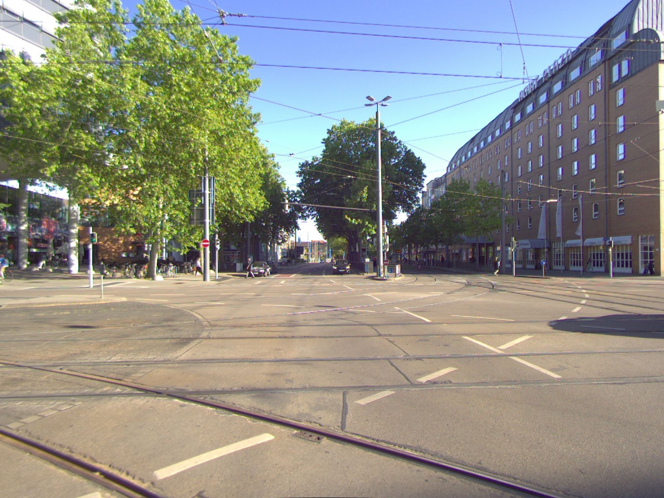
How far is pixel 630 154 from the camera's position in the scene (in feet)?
136

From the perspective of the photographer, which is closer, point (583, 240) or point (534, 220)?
point (583, 240)

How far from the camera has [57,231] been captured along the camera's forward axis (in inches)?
2248

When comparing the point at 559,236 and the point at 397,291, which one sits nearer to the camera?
the point at 397,291

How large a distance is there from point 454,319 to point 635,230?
42.7 m

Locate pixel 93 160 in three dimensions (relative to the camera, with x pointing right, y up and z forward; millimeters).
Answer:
(-15299, 5456, 26078)

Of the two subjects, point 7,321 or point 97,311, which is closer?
point 7,321

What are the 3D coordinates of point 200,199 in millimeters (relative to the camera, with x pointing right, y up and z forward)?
(-10056, 3638, 31077)

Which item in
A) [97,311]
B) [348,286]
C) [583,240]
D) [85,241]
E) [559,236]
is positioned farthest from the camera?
[85,241]

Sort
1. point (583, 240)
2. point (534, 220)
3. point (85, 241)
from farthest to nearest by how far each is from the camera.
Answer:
point (85, 241)
point (534, 220)
point (583, 240)

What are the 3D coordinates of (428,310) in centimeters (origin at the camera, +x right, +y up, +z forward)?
(229, -140, 968)

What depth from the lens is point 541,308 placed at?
33.4ft

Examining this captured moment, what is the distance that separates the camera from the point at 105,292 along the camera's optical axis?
13.0m

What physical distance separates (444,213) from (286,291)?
46833 mm

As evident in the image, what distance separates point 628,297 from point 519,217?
186ft

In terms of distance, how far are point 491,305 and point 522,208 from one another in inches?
2354

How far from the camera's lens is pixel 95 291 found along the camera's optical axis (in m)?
13.2

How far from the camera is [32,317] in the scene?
843cm

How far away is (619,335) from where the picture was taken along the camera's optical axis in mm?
7225

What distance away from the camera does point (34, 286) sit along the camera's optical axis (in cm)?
1342

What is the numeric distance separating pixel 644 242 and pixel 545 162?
1978 cm

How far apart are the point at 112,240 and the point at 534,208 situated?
66.9 m

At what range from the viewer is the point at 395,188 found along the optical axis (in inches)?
2699
